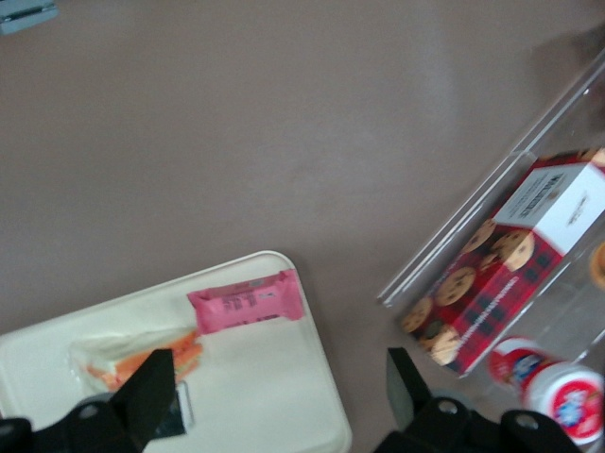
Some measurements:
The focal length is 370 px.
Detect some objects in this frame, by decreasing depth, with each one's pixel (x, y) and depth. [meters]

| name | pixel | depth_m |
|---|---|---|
| white tray | [267, 386] | 0.437 |
| clear plastic bin | [565, 315] | 0.422 |
| wrapped sandwich | [102, 363] | 0.406 |
| pink snack package | [217, 309] | 0.397 |
| red cookie box | [500, 267] | 0.322 |
| red bottle white cap | [571, 394] | 0.265 |

